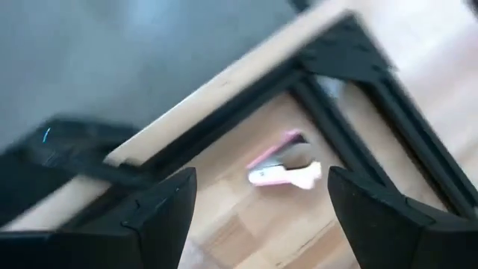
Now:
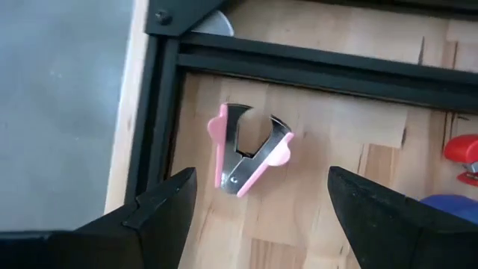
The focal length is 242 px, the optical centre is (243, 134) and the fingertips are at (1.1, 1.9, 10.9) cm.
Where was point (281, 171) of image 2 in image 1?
[288, 191]
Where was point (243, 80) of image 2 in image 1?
[311, 123]
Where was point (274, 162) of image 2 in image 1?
[296, 183]
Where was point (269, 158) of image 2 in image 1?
[293, 179]
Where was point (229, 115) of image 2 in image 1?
[295, 137]
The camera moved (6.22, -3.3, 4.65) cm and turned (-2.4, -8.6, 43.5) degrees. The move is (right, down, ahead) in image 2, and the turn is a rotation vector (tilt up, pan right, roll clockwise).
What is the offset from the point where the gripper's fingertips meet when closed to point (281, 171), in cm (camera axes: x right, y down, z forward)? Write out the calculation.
Match in image 1: (288, 191)
Lens distortion: small
Without the rotation = (288, 191) rotated by (2.4, 8.6, -43.5) degrees = (348, 122)
Disparity in x = 348 - 281 = 67 px
Pixels from centre = 348 - 243 = 105 px
Depth = (focal length * move right - pixels from centre * move ahead) / disparity = (242 * 6.22 - 105 * 4.65) / 67 = (1505.24 - 488.25) / 67 = 1016.99 / 67 = 15.2 cm
Right of the camera = (x - centre x) * depth / focal length = (281 - 243) * 15.2 / 242 = 2.4 cm
Down from the camera = (y - centre y) * depth / focal length = (171 - 134) * 15.2 / 242 = 2.3 cm
Offset = (right, down, depth) - fingertips = (2.4, 2.3, 15.2) - (1.1, 1.9, 10.9) = (1.3, 0.4, 4.3) cm
Between the fingers? no
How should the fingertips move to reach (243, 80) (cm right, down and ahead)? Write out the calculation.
Match in image 1: (311, 123)
Lens distortion: small
Without the rotation = (311, 123) rotated by (2.4, 8.6, -43.5) degrees = (317, 53)
Disparity in x = 317 - 243 = 74 px
Pixels from centre = 317 - 243 = 74 px
Depth = (focal length * move right - pixels from centre * move ahead) / disparity = (242 * 6.22 - 74 * 4.65) / 74 = (1505.24 - 344.1) / 74 = 1161.14 / 74 = 15.7 cm
Right of the camera = (x - centre x) * depth / focal length = (243 - 243) * 15.7 / 242 = 0.0 cm
Down from the camera = (y - centre y) * depth / focal length = (80 - 134) * 15.7 / 242 = -3.5 cm
Offset = (right, down, depth) - fingertips = (0.0, -3.5, 15.7) - (1.1, 1.9, 10.9) = (-1.1, -5.4, 4.8) cm
Between the fingers? no
